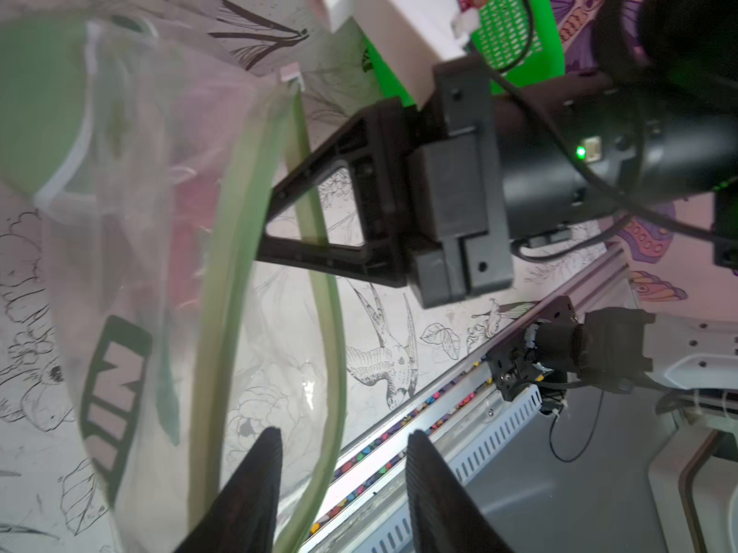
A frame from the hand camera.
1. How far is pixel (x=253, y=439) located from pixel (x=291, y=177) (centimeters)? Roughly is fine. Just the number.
26
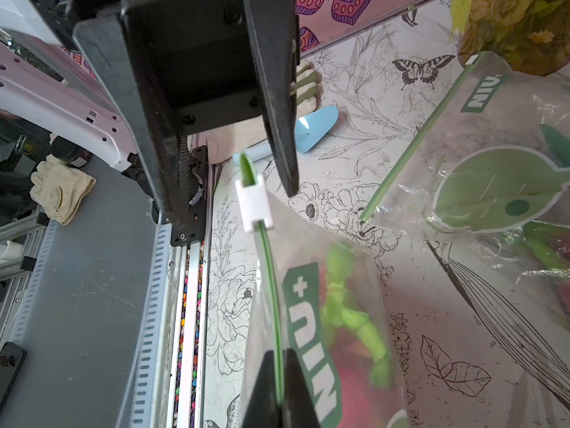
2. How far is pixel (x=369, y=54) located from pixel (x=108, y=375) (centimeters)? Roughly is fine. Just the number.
70
